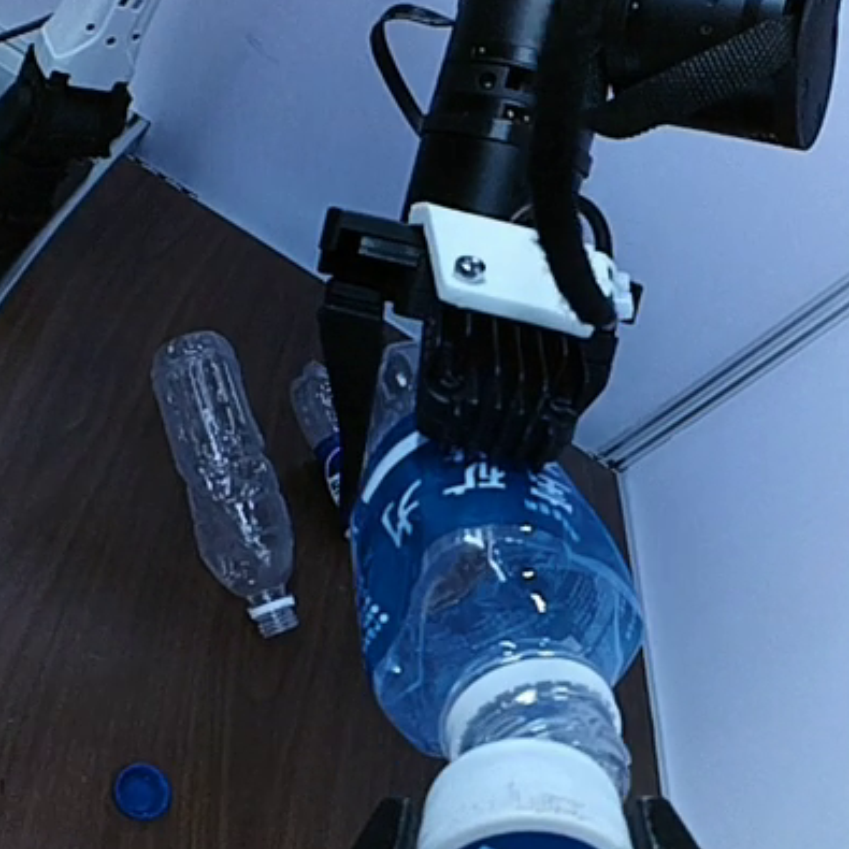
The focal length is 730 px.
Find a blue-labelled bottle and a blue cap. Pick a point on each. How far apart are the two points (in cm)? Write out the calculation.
Blue-labelled bottle: pixel (499, 613), depth ≈ 12.9 cm
Blue cap: pixel (142, 789), depth ≈ 34.1 cm
Offset across the image ≈ 26.1 cm
Depth offset = 34.1 - 12.9 = 21.2 cm
Straight-line distance = sqrt(offset across the image^2 + depth offset^2) = sqrt(26.1^2 + 21.2^2) = 33.6 cm
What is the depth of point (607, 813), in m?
0.086
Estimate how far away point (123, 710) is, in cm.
36.2
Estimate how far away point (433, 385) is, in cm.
15.5
